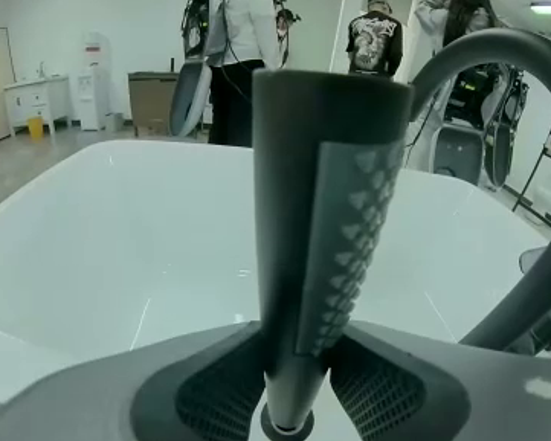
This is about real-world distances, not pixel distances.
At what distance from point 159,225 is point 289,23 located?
8.443ft

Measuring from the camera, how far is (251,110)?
115.6 cm

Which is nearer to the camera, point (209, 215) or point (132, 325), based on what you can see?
point (132, 325)

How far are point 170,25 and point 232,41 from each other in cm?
220.7

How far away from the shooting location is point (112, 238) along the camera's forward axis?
622 millimetres

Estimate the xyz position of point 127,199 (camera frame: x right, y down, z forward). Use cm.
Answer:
(-47.4, -6.5, 67.5)

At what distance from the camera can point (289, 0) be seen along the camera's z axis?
7.239 feet

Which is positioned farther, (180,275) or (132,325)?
(180,275)

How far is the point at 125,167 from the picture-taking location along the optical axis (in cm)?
65.9

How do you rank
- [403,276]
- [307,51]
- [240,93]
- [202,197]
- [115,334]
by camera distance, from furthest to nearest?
[307,51] → [240,93] → [403,276] → [202,197] → [115,334]

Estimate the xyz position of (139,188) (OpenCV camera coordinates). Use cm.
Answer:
(-43.7, -10.0, 68.6)

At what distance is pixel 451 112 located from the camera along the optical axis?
33.58 inches

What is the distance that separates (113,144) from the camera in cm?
64.8

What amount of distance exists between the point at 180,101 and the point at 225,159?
0.72m

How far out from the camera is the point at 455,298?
69.2cm

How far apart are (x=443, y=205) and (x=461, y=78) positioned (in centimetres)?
58.7

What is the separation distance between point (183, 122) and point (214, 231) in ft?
2.28

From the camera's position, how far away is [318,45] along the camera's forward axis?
8.442 ft

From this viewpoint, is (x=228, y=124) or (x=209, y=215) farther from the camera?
(x=228, y=124)

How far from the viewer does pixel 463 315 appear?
64.1 centimetres

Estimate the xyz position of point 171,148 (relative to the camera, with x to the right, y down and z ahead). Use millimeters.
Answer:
(-328, -223, 680)

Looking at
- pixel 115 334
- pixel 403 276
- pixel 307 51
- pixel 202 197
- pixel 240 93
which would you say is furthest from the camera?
pixel 307 51
